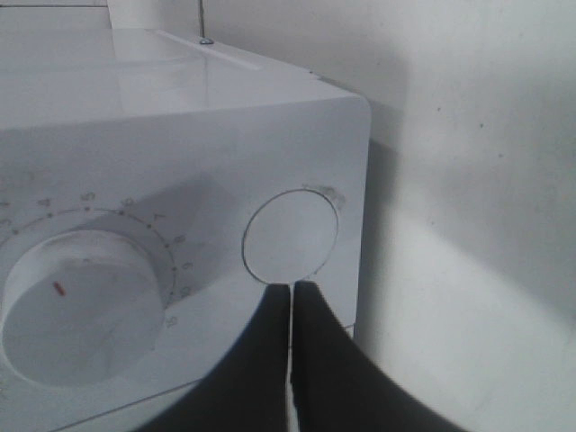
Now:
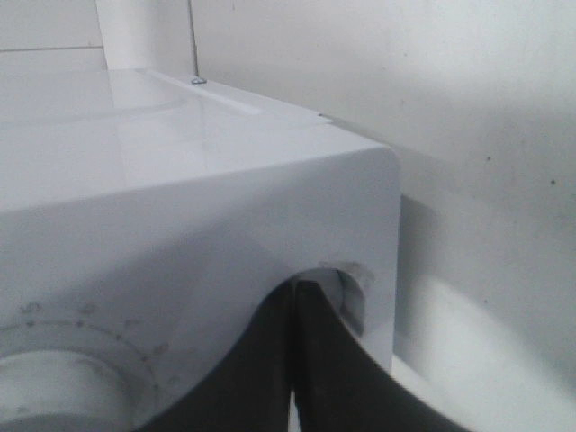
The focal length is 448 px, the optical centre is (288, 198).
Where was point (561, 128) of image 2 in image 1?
[487, 83]
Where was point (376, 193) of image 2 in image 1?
[350, 134]
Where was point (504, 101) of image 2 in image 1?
[451, 62]
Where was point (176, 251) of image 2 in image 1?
[193, 165]
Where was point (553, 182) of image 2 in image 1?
[481, 125]
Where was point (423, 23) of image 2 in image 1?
out of view
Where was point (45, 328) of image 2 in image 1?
[97, 213]
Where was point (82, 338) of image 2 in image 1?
[123, 224]
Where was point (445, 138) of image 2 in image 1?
[408, 93]
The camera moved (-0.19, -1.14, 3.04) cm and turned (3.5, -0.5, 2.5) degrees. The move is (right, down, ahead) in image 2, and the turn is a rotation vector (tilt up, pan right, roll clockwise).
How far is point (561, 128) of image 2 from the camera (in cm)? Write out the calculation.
In image 1: (487, 83)
Lens distortion: small
Without the rotation = (487, 83) rotated by (-3.5, 0.5, -2.5) degrees = (484, 103)
Parallax in x = 484 - 561 = -77 px
Pixels from centre = 484 - 288 = 196 px
Depth = (focal length · move right - pixels from centre · move ahead) / parallax = (448 · (-0.19) - 196 · 3.04) / (-77) = (-85.12 - 595.84) / (-77) = -680.96 / (-77) = 8.8 cm
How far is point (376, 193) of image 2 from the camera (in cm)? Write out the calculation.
In image 1: (350, 134)
Lens distortion: small
Without the rotation = (350, 134) rotated by (-3.5, 0.5, -2.5) degrees = (351, 159)
Parallax in y = 159 - 193 = -34 px
Pixels from centre = 159 - 198 = -39 px
Depth = (focal length · move down - pixels from centre · move ahead) / parallax = (448 · (-1.14) - (-39) · 3.04) / (-34) = (-510.72 - (-118.56)) / (-34) = -392.16 / (-34) = 11.5 cm
